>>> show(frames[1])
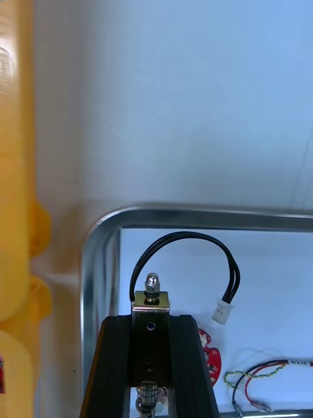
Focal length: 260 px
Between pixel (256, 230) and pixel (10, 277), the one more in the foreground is pixel (10, 277).
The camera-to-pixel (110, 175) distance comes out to 18.7 centimetres.
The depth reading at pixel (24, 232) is 12.5 centimetres.
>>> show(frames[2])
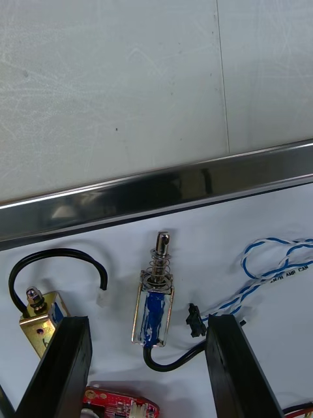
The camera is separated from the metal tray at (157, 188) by 11.0 centimetres.
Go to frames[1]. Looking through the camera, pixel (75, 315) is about 21.9 centimetres away.
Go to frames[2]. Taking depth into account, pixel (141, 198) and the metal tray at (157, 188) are 0.8 centimetres apart.
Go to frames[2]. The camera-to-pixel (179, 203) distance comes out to 11.2 centimetres.
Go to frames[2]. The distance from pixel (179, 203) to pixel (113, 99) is 5.1 centimetres.
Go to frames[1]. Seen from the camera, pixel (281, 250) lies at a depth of 21.7 centimetres.
